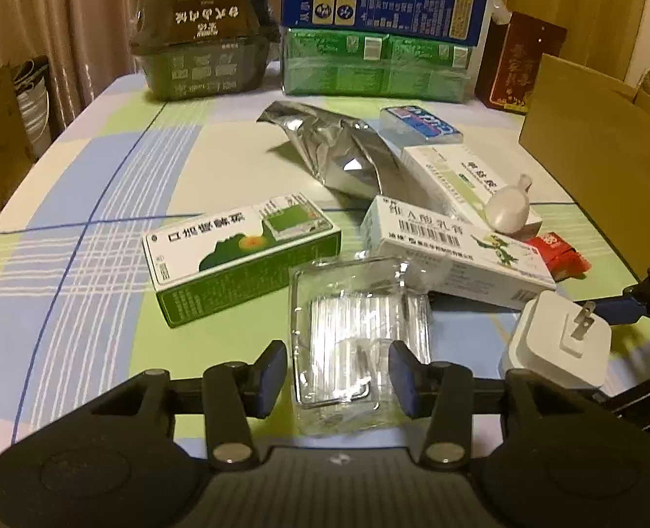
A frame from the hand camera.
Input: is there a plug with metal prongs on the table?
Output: Yes, a white one with its prongs facing up is on the right.
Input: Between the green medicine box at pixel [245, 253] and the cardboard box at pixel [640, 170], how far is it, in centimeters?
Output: 32.8 cm or so.
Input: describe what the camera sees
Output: A black two-fingered gripper faces a table with a plaid cloth, holding a clear plastic case of white sticks, several small cartons, a silver foil pouch, a white plug adapter and larger packages at the back.
